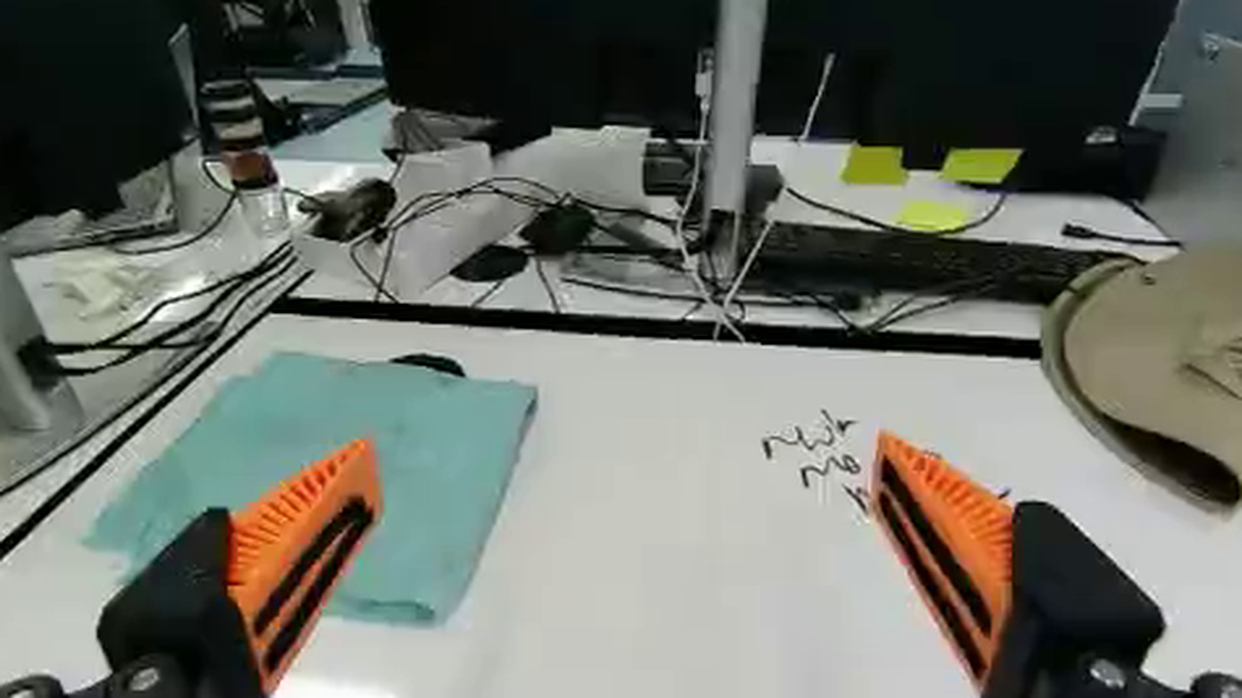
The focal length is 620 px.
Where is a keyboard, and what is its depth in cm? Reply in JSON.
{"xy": [806, 254], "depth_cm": 65.7}
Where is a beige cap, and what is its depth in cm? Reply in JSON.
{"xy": [1172, 356], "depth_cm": 53.0}
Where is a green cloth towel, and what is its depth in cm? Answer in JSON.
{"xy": [445, 435], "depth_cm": 45.0}
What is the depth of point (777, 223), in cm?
73.2
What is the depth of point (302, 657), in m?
0.33
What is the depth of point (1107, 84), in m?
0.60
